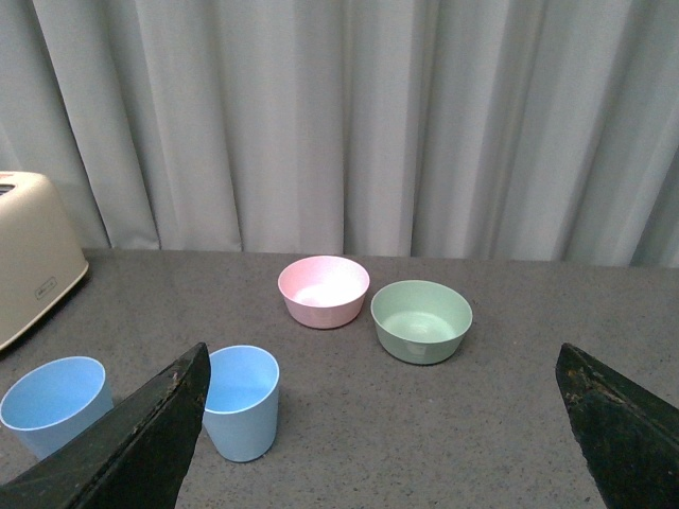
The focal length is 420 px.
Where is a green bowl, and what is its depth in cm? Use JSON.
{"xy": [422, 317], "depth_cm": 55.1}
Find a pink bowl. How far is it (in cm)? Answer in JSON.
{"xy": [324, 288], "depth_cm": 61.0}
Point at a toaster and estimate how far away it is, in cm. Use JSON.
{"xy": [44, 262], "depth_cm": 54.8}
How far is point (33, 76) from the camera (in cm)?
56.9
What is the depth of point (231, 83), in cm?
58.8
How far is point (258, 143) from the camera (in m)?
0.625
